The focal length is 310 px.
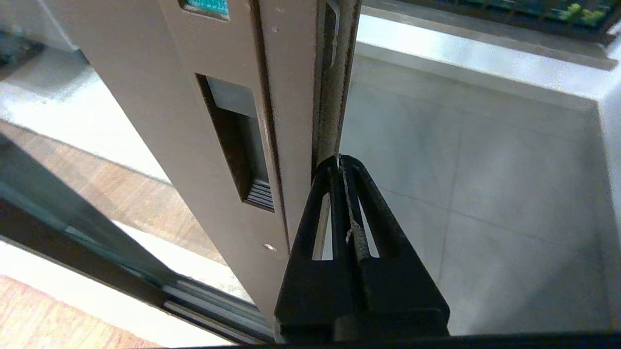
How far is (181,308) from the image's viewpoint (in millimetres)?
1011

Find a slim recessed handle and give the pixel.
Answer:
(240,145)

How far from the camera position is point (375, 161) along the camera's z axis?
1.363 meters

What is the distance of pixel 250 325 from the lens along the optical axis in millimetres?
966

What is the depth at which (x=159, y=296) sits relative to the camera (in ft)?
3.260

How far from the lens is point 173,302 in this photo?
1.024 meters

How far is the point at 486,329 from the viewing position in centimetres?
102.3

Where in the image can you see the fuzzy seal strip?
[335,96]

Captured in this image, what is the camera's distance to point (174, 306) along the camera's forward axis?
1.012 m

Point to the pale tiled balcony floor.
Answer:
(485, 193)

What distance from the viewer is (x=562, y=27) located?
1373 millimetres
